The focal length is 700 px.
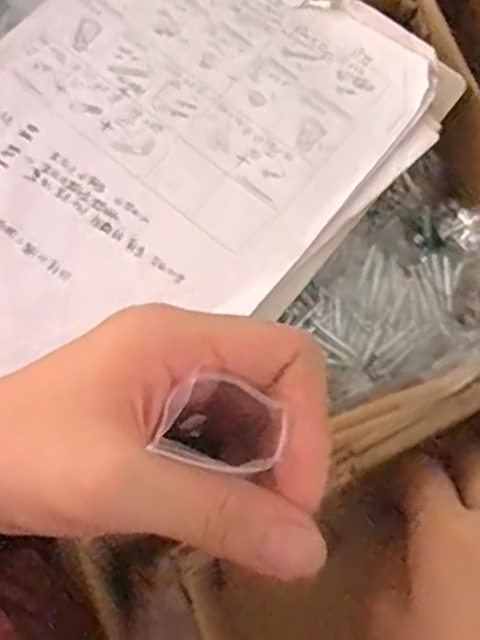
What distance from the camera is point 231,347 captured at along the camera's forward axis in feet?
0.708

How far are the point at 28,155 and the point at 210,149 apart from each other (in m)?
0.103

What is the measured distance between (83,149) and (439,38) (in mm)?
250

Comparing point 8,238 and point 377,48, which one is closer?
point 8,238

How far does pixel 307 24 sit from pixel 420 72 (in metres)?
0.074

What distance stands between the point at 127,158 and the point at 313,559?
0.829 feet

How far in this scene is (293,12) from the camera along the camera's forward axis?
0.424 m

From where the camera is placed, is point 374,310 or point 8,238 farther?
point 374,310

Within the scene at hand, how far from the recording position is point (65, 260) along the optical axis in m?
0.371

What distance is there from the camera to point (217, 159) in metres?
0.394

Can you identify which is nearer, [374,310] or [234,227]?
[234,227]

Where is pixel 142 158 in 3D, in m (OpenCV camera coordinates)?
(-0.055, -0.091, 0.387)

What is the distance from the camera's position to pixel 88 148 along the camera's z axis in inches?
15.24

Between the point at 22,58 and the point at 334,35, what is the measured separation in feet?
0.610

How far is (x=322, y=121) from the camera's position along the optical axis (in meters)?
0.408

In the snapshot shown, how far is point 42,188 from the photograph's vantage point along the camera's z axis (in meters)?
0.377

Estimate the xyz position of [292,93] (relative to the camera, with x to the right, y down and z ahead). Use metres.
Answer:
(0.031, -0.134, 0.412)

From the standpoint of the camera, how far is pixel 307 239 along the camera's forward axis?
38.8cm

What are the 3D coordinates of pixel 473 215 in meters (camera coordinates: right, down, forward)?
(0.140, -0.064, 0.437)

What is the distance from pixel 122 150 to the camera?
0.387m

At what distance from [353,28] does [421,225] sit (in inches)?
5.19
